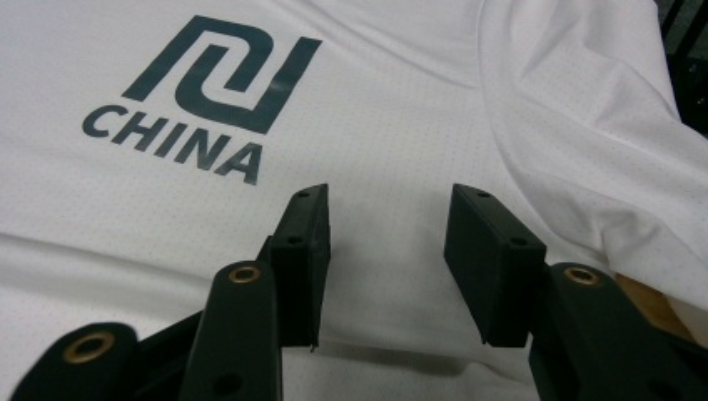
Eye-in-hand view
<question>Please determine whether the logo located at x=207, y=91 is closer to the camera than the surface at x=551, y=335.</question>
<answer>no</answer>
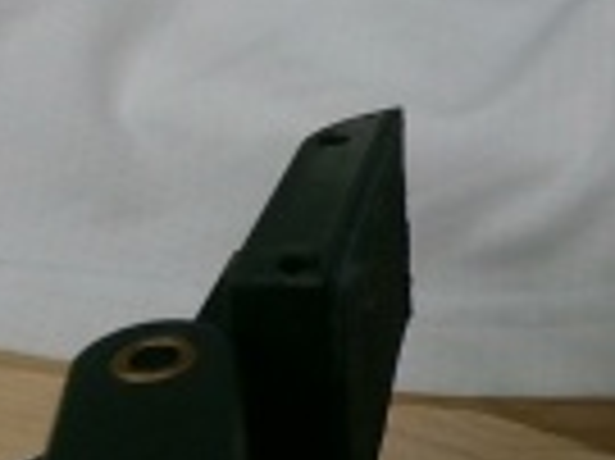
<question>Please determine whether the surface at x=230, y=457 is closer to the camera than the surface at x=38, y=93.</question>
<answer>yes</answer>
